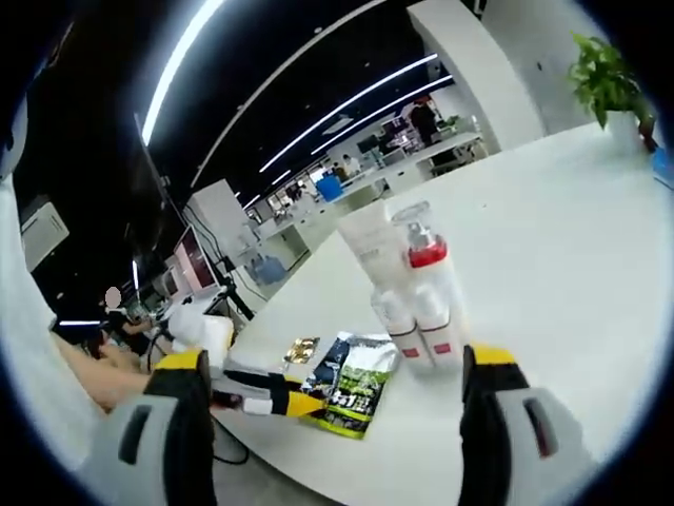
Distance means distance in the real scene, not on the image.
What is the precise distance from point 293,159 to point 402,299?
5410 millimetres

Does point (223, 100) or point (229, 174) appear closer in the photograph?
point (223, 100)

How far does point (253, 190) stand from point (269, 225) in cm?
176.1

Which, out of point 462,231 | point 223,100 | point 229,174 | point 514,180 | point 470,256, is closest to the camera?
point 470,256

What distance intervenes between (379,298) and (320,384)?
179 millimetres

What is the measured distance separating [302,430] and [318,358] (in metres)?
0.135

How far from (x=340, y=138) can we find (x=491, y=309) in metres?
5.538

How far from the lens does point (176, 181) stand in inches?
125.26

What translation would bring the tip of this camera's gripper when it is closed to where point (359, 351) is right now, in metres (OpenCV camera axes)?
(0.025, 0.090, 0.172)

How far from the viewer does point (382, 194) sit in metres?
3.690

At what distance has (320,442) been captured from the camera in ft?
0.606

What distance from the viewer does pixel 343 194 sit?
2870 millimetres

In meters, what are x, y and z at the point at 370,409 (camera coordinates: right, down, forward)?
(0.039, 0.176, 0.200)

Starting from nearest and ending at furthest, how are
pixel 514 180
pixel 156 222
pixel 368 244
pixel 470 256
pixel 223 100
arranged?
pixel 368 244 → pixel 470 256 → pixel 514 180 → pixel 156 222 → pixel 223 100

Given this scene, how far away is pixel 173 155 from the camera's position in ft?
8.155

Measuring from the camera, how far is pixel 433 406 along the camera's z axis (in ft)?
0.539

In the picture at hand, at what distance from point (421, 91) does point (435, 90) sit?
336mm

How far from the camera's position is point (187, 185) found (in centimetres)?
354.8

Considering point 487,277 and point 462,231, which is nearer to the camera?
point 487,277

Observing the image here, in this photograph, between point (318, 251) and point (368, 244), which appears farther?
point (318, 251)

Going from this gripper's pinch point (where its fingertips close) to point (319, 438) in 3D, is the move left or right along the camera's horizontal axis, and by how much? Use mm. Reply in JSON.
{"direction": "left", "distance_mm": 29}

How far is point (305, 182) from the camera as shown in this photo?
494.1 cm

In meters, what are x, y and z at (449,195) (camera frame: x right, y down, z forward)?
(0.388, -0.192, 0.665)

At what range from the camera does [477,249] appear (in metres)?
0.342

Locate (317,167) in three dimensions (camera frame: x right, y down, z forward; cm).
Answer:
(-40.9, -199.7, 493.2)

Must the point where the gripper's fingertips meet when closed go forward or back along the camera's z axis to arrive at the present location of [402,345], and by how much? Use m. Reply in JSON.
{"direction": "forward", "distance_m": 0.062}

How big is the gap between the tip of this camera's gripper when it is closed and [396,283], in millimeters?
111
